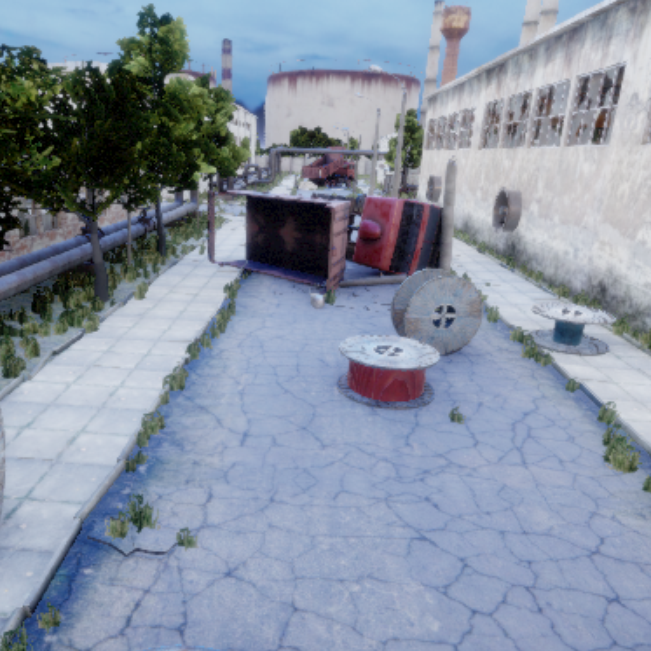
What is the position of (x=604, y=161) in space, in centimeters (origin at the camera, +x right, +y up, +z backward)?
(945, 561, -2031)

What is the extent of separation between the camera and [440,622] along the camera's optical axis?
6.19m

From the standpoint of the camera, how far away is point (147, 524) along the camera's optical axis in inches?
281

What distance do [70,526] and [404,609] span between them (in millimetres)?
4317

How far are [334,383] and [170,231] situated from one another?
22.0 m

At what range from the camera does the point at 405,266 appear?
75.0 feet

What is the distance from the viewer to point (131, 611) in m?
5.83

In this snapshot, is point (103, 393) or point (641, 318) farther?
point (641, 318)

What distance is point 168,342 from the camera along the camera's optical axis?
1410 cm

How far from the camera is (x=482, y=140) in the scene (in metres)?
35.2

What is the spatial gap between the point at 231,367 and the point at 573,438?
711 centimetres

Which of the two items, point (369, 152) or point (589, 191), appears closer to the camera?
point (589, 191)

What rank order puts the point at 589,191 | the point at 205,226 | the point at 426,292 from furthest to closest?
the point at 205,226 > the point at 589,191 > the point at 426,292

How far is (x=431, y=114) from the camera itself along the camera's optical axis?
50.2 meters

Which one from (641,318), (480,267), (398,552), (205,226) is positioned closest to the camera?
(398,552)

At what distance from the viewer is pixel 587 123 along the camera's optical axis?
33.9 m

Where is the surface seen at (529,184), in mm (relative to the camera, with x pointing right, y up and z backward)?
(9245, 6492, -26897)

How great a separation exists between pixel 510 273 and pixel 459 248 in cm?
651

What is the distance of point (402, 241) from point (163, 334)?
12.4 metres

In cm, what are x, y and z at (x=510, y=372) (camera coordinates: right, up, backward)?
(433, -113, -1380)

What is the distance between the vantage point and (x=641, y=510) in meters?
8.65

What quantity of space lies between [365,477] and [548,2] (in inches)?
3575

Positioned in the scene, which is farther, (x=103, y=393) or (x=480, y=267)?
(x=480, y=267)
